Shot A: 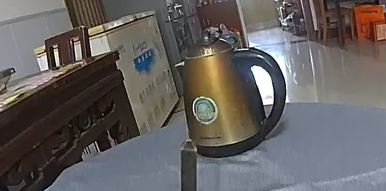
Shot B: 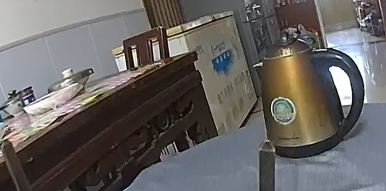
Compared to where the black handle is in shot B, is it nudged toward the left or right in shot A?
left
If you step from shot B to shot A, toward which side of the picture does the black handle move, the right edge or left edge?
left edge
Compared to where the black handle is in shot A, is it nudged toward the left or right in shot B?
right
